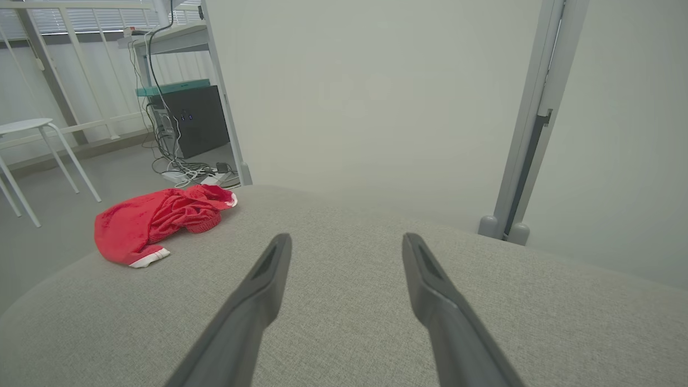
Q1. quick check: point (584,230) or point (366,369) closer to cam? Tell me briefly.
A1. Between point (584,230) and point (366,369), the lens is nearest to point (366,369).

Q2. Of point (645,276) and point (63,332), is the latter farther from the camera?
A2. no

Q3. Distance between point (63,332) and point (384,362) please
Tell me briefly.
A3. The segment joining point (63,332) and point (384,362) has a length of 36.8 centimetres.

Q4. Which has more distance from the camera: point (51,253) or point (384,362)? Tell me briefly.
A4. Comparing point (384,362) with point (51,253), the object at greater depth is point (51,253).

Q5. Distance of point (645,276) relative to point (345,340)? Tell me briefly.
A5. Measured in 3D, the distance from point (345,340) to point (645,276) is 70.0 centimetres.

Q6. What's the distance to point (345,340) from the camera position? Tell me briefly.
A6. The camera sees point (345,340) at a depth of 24.9 centimetres.

Q7. How far from point (584,230) is point (51,253)? Tell me briefly.
A7. Point (584,230) lies at a distance from point (51,253) of about 198.3 centimetres.

